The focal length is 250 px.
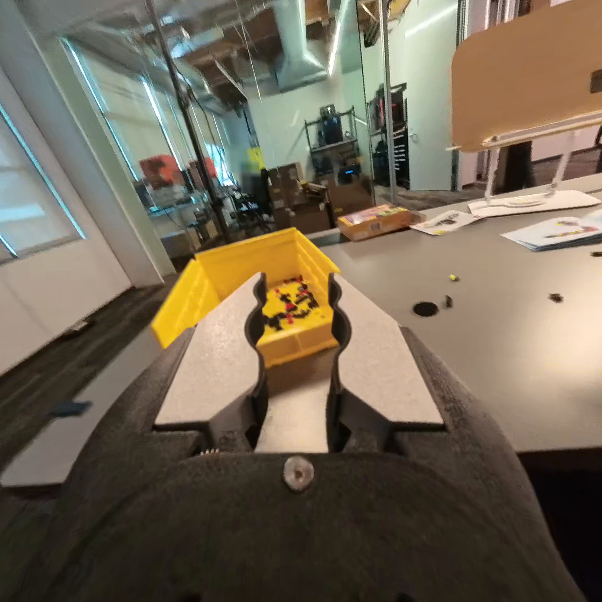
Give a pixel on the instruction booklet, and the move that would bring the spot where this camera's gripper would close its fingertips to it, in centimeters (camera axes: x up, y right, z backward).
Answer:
(560, 236), offset (9.6, 44.6, -28.2)

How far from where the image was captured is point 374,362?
8.0 centimetres

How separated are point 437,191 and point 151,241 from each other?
4.343 m

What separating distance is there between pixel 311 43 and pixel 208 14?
8.416ft

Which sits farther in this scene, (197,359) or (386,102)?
(386,102)

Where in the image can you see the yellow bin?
(208,293)

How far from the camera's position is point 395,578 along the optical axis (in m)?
0.038

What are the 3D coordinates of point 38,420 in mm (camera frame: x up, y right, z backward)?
(-665, -1465, -1407)

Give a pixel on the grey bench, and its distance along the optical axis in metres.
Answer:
[488, 342], 0.278 metres

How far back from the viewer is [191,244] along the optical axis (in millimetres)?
3606

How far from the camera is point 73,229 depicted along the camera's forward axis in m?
2.736

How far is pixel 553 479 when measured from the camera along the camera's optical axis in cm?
18.9

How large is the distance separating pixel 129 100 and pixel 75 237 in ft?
9.115

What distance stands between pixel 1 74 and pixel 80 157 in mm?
776

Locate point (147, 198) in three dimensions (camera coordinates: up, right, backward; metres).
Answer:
(1.333, -2.002, -3.288)

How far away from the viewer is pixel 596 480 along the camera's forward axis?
0.605 ft

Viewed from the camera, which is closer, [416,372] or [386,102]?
[416,372]

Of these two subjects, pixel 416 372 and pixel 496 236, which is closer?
pixel 416 372

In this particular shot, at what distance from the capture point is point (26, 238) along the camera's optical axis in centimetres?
229.8

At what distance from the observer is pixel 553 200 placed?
605 mm
